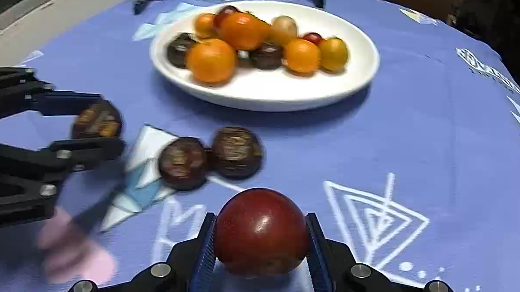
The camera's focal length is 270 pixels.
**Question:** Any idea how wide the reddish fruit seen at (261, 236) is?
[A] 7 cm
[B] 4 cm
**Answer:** [B]

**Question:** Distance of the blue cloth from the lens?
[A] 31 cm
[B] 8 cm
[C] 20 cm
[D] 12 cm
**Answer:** [C]

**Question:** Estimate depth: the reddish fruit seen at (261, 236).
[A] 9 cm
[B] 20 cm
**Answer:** [A]

